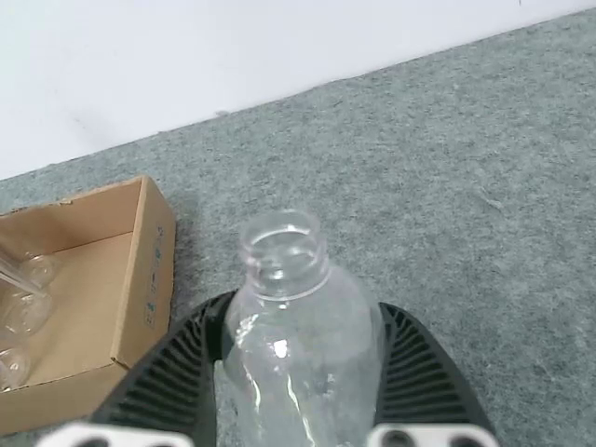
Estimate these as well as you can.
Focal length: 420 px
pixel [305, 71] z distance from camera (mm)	475
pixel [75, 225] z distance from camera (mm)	361
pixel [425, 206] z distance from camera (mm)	309
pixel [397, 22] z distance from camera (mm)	456
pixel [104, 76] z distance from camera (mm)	455
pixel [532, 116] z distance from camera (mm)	347
